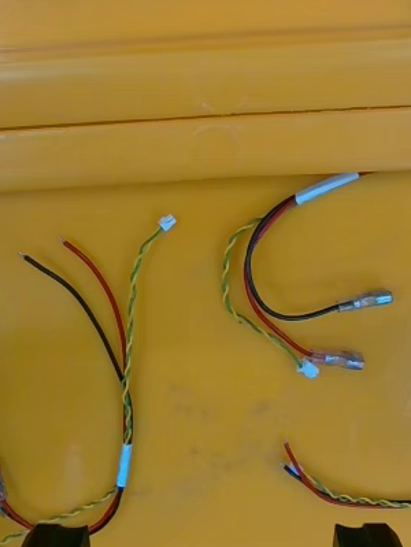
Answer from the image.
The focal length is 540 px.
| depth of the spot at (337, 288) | 8 inches. |
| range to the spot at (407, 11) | 7 inches. |
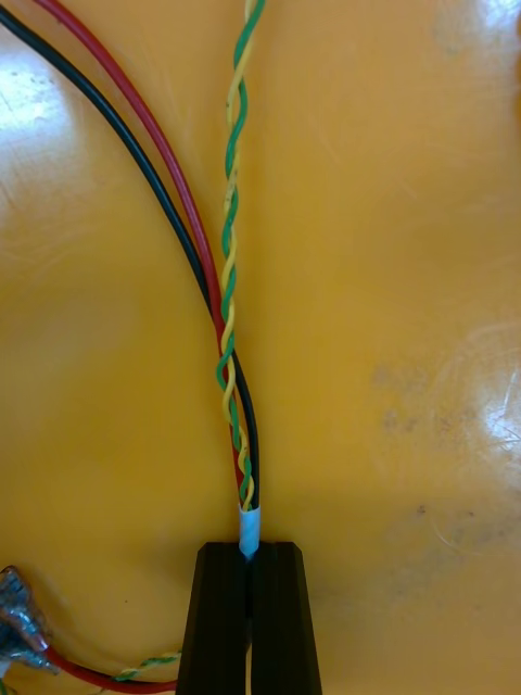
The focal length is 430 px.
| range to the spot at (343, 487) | 3 inches. |
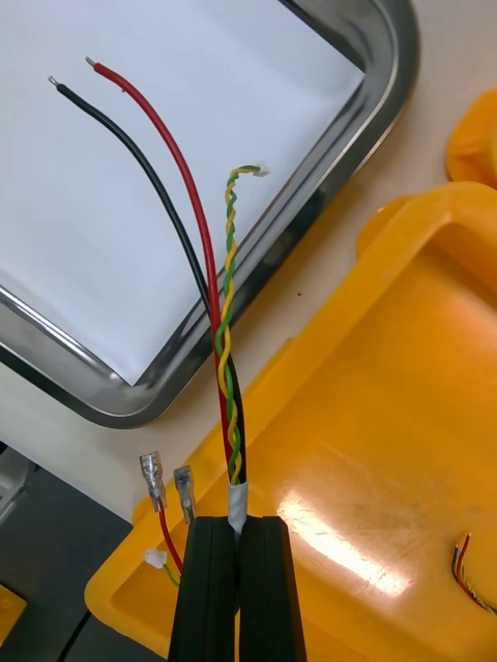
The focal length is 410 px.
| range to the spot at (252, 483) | 11 inches. |
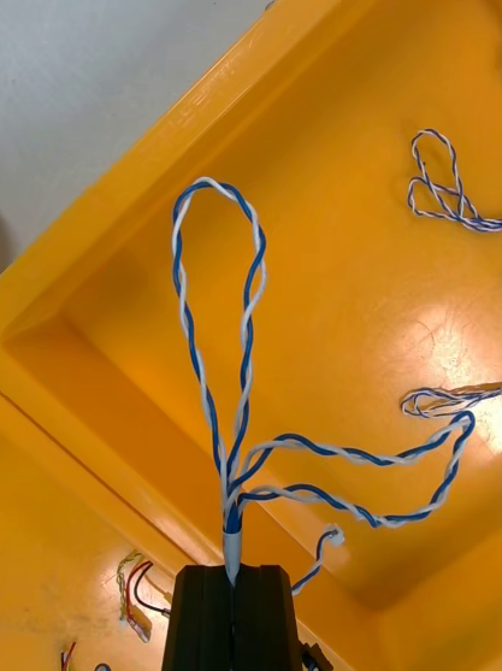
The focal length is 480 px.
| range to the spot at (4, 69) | 9 inches. |
